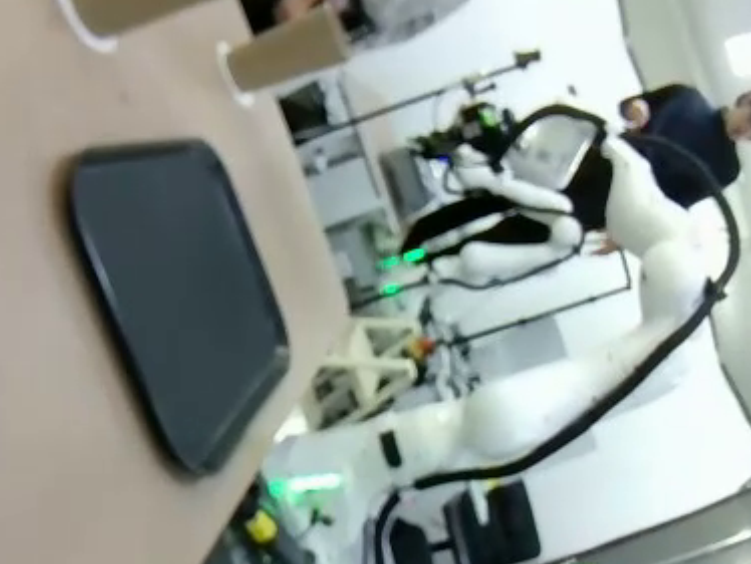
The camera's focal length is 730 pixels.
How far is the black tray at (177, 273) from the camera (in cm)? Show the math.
Actual size ≈ 26.2 cm
Edge pixels: (127, 148), (240, 437)
Size in pixels = √((240 − 127)² + (437 − 148)²) = 310 px
Depth = focal length × actual size / size in pixels = 730 × 26.2 / 310 = 61.7 cm
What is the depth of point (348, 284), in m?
2.548
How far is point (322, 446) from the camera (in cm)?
110.5
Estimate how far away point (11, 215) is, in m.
0.422
